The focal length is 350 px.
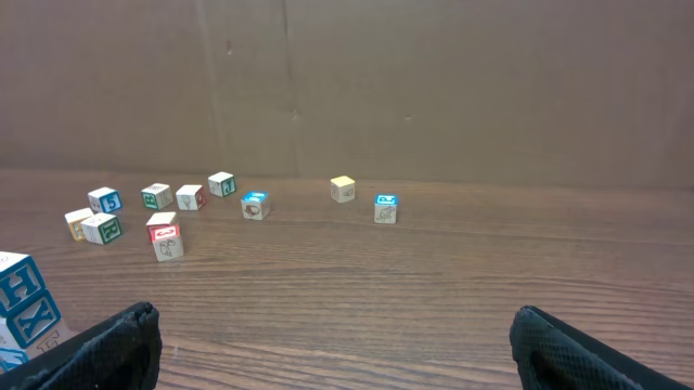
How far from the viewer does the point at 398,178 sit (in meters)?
0.634

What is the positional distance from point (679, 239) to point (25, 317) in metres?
0.673

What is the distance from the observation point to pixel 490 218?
0.503m

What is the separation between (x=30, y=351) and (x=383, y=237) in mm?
352

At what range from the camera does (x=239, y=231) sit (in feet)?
1.598

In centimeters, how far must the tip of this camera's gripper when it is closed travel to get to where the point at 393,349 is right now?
23.6

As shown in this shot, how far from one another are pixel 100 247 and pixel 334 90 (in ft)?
1.337

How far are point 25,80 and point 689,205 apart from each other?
1142mm

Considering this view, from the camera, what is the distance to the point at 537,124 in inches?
22.03

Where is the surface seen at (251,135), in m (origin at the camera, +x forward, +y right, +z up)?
(0.638, -0.168, 0.105)

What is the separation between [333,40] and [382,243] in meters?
0.323

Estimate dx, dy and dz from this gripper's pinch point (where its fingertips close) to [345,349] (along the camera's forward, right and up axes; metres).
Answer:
(0.211, 0.001, -0.101)

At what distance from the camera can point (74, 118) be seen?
673 millimetres

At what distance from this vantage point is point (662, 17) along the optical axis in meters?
0.477

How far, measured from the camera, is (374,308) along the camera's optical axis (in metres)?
0.349

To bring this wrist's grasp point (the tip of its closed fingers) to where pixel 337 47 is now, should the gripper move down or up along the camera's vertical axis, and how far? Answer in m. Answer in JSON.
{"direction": "up", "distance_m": 0.265}

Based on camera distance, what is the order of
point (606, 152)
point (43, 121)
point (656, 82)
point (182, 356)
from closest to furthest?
point (182, 356) → point (656, 82) → point (606, 152) → point (43, 121)

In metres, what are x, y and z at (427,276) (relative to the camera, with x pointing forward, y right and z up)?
(0.390, 0.093, -0.092)

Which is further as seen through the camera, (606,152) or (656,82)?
(606,152)

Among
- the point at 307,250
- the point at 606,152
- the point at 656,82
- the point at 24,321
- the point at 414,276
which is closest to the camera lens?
the point at 24,321

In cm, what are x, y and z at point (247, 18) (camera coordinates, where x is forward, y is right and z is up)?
(55.0, -15.1, 27.5)

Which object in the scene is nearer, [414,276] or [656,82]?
[414,276]

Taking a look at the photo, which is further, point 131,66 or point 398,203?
point 131,66

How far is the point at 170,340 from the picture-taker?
12.58 inches

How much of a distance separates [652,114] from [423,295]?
1.565 ft

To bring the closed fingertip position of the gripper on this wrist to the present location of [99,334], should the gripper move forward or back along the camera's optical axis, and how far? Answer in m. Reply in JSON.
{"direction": "back", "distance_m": 0.022}

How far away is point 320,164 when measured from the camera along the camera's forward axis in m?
0.643
